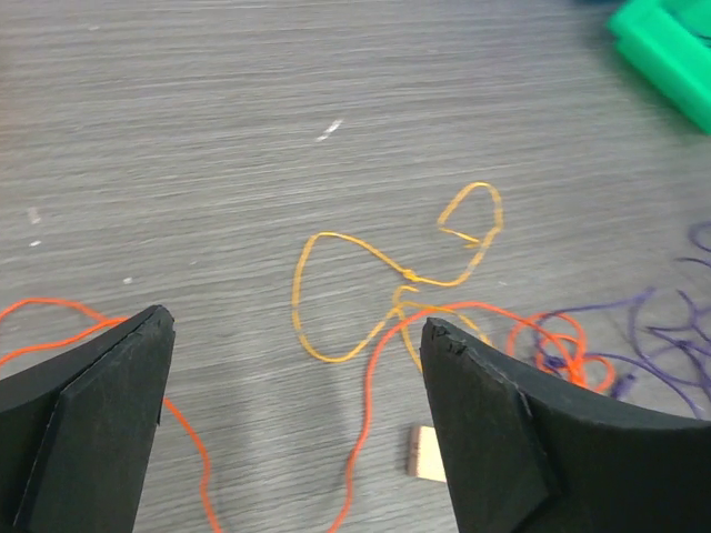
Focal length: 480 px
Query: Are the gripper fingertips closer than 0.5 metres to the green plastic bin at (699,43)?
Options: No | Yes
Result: Yes
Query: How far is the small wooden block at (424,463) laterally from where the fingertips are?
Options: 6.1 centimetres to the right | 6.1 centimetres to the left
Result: 6.1 centimetres to the right
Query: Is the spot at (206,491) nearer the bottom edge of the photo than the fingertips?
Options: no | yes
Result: yes
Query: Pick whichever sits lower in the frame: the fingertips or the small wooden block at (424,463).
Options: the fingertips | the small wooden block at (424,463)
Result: the small wooden block at (424,463)
